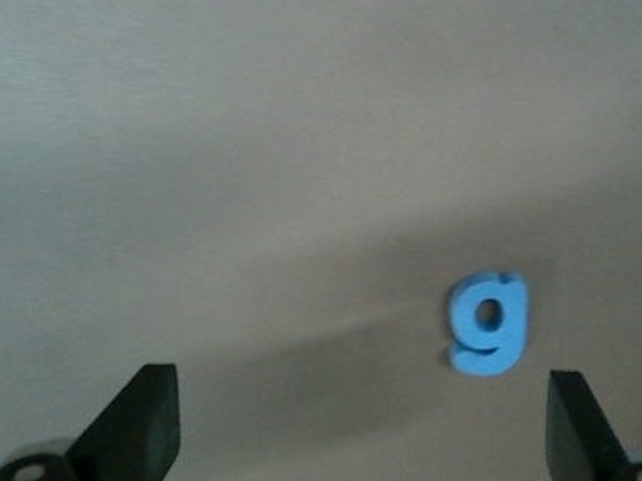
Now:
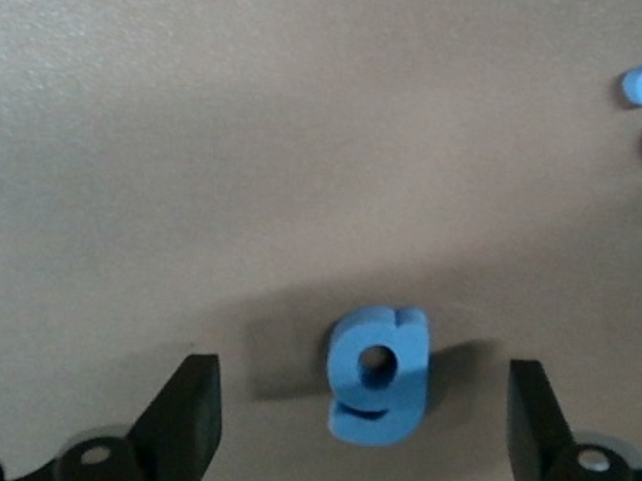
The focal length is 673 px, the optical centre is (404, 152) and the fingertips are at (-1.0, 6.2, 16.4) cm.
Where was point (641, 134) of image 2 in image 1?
out of view
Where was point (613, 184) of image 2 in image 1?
out of view
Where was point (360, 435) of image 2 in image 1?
[478, 367]
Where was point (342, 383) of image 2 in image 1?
[463, 328]
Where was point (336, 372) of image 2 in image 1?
[459, 321]
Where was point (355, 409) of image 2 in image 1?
[473, 347]
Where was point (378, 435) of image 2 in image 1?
[491, 366]
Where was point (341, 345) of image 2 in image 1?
[462, 300]
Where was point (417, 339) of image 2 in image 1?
[518, 294]
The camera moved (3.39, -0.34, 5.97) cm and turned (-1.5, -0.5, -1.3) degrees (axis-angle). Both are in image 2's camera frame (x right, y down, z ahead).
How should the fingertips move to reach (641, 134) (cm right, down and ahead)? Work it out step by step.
In image 1: out of view, so can't triangulate
Depth ~ 15.6 cm
Right of the camera = (x - centre x) * depth / focal length = (641 - 404) * 15.6 / 673 = 5.5 cm
Down from the camera = (y - centre y) * depth / focal length = (134 - 152) * 15.6 / 673 = -0.4 cm
From the fingertips = (right, down, depth) - fingertips = (5.5, -0.4, 15.6) - (-1.0, 6.2, 16.4) = (6.5, -6.6, -0.8) cm
Would the fingertips close on that exact spot? no
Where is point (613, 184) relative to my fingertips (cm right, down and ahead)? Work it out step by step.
In image 1: out of view, so can't triangulate
Depth ~ 15.9 cm
Right of the camera = (x - centre x) * depth / focal length = (613 - 404) * 15.9 / 673 = 4.9 cm
Down from the camera = (y - centre y) * depth / focal length = (184 - 152) * 15.9 / 673 = 0.8 cm
From the fingertips = (right, down, depth) - fingertips = (4.9, 0.8, 15.9) - (-1.0, 6.2, 16.4) = (5.9, -5.4, -0.5) cm
Would the fingertips close on that exact spot? no
